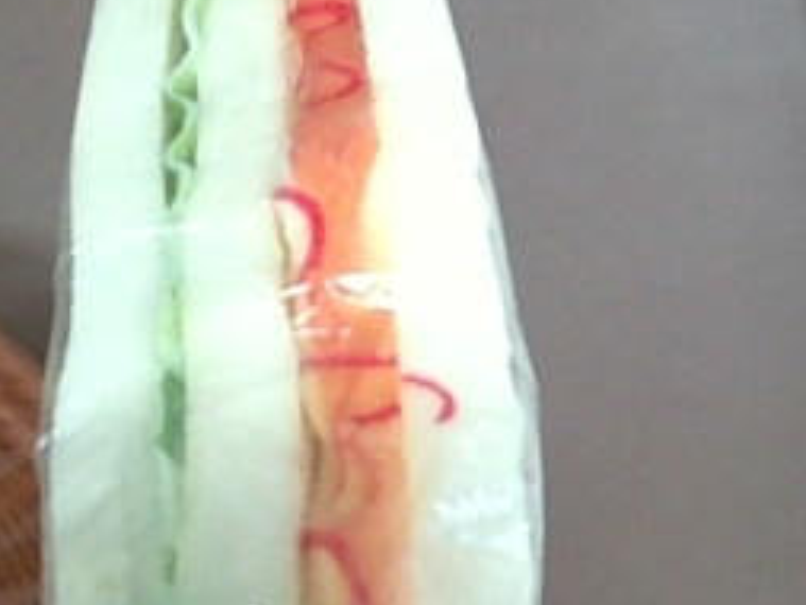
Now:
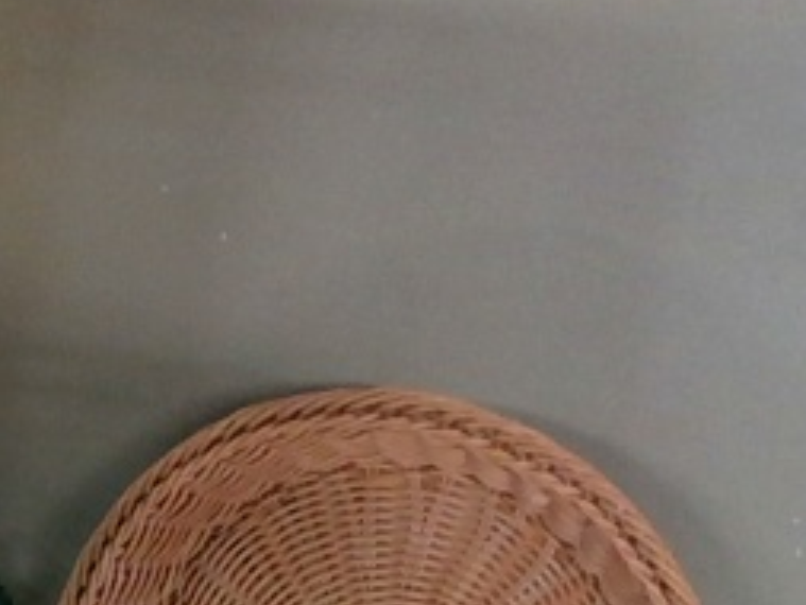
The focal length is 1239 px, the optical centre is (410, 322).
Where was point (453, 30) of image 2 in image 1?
out of view
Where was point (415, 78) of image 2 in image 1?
out of view
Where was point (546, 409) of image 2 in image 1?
out of view
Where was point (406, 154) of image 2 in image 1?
out of view
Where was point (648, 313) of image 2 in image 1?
out of view
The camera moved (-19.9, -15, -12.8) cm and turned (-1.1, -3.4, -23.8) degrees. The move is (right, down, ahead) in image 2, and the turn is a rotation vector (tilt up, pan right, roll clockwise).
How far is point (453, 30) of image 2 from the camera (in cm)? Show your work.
Same point in image 1: out of view, so can't triangulate
Depth: about 54.7 cm
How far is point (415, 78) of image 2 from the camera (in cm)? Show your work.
Same point in image 1: out of view, so can't triangulate
Depth: about 55.1 cm
